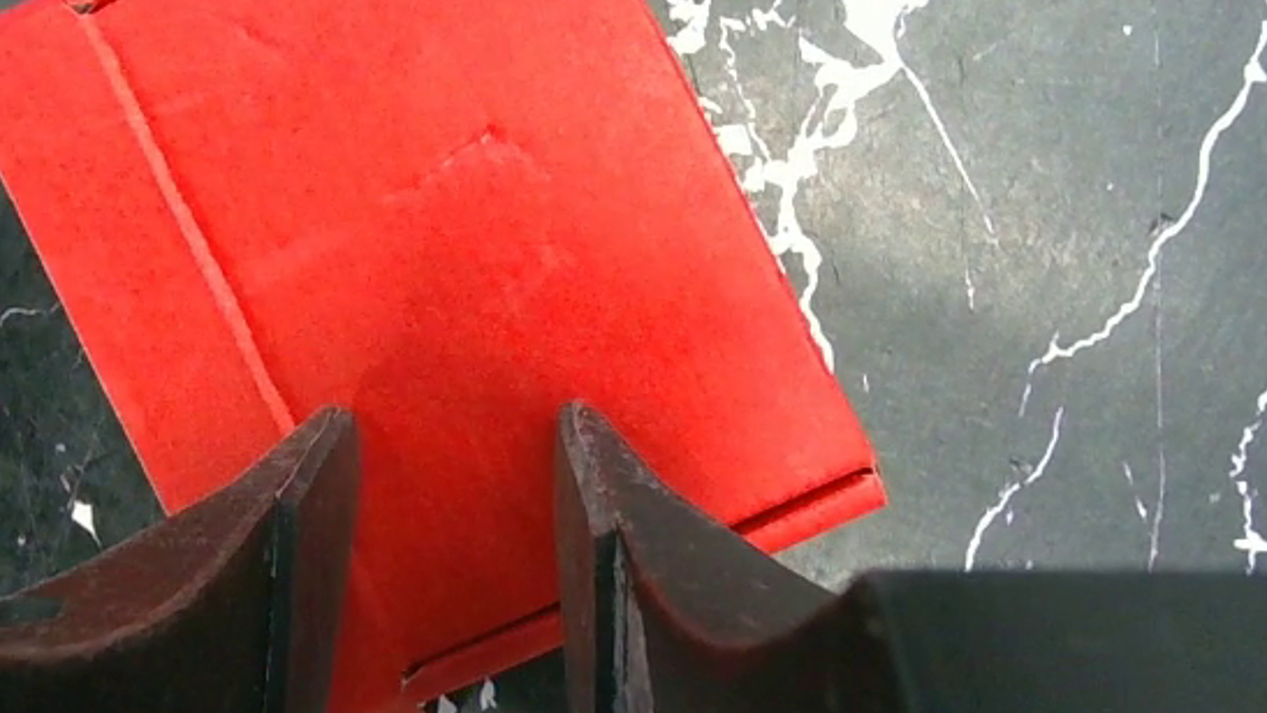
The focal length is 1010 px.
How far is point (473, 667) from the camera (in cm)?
15.5
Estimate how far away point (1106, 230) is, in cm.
16.4
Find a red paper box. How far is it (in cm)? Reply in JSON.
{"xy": [367, 174], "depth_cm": 15.2}
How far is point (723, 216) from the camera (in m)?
0.147
